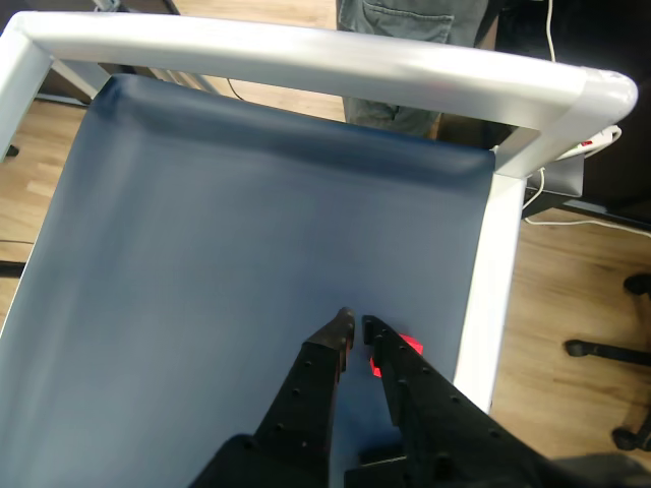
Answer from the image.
Q: Range to the point at (279,268), in centimetres? Leave out the unit.
A: 16.6
Q: Please report the distance between the lens and the point at (250,275). (Unit: centimetres) Leave out the unit.
A: 16.8
Q: So is the point at (248,257) further from the camera than 13 centimeters, would you say? Write 1 for yes and 0 for no.
A: 1
Q: What's the camera's distance to the point at (290,266), in centimetres? Leave out the unit.
A: 16.6
Q: Distance of the point at (250,296) from the lens, in centimetres? Leave out the unit.
A: 16.6
Q: I want to know how far the point at (264,245) is from the camera. (Unit: centimetres) Leave out the unit.
A: 16.9
Q: Please report the distance between the lens and the point at (239,245). (Unit: centimetres) Leave out the unit.
A: 17.1
Q: How much is the distance from the point at (250,296) to the point at (250,275), in centimetres? Leave out the unit.
A: 1.4
